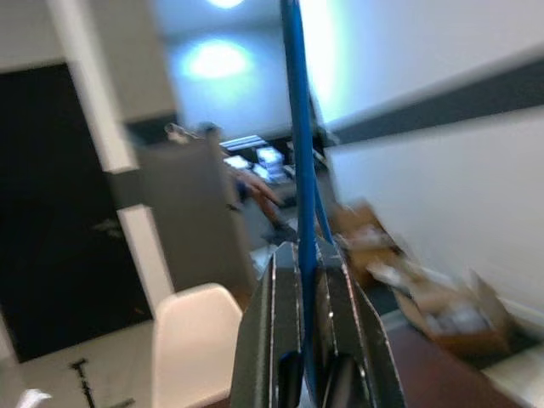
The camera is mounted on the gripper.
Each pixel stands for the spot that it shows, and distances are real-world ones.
Pixel x=275, y=262 and pixel x=322, y=276 are 0.012 m apart.
The range from the camera to pixel x=352, y=308 is 0.076 m.
Looking through the camera, pixel x=368, y=315 is about 0.076 m away.
